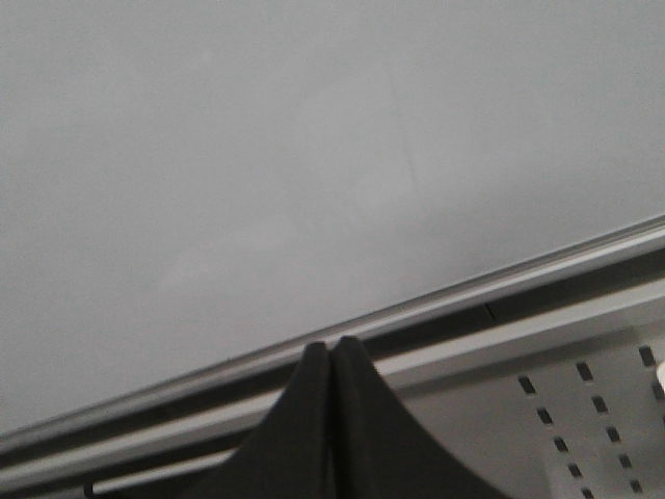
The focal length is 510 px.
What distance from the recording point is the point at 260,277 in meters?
0.329

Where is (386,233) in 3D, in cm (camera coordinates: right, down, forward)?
(2.9, -0.3, 30.1)

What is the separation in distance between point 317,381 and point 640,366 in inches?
13.31

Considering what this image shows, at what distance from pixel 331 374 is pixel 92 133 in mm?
242

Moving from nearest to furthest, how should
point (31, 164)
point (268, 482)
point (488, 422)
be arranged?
point (268, 482) → point (31, 164) → point (488, 422)

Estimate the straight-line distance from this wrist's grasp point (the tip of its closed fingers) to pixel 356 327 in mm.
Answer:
226

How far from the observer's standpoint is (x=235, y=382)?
39.2 cm

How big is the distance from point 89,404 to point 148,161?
249 mm

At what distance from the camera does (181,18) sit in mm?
242

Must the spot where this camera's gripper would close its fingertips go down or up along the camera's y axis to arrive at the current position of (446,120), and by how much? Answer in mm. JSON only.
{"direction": "up", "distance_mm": 92}

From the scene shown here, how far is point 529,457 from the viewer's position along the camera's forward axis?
422 millimetres

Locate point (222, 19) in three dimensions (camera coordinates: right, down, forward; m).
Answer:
(-0.054, -0.103, 0.241)

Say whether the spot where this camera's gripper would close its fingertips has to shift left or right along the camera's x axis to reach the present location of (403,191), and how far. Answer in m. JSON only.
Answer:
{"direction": "right", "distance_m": 0.037}

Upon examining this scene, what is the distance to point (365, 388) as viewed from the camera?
0.089m

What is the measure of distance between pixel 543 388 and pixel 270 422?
0.341m

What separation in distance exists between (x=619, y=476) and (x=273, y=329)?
320 millimetres

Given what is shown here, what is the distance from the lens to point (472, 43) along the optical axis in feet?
0.773

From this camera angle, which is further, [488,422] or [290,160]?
[488,422]

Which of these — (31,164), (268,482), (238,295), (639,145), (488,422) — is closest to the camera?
(268,482)

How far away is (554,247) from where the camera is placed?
0.294 m

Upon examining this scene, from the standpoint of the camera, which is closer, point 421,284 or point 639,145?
point 639,145

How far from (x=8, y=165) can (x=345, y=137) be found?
0.643ft

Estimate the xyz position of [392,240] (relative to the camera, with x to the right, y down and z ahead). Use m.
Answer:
(0.033, 0.001, 0.303)

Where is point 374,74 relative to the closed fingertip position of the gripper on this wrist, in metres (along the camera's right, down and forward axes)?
(0.018, -0.112, 0.132)

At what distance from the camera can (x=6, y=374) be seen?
1.351ft

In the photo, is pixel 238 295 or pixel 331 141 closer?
pixel 331 141

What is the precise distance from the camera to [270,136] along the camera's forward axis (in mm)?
273
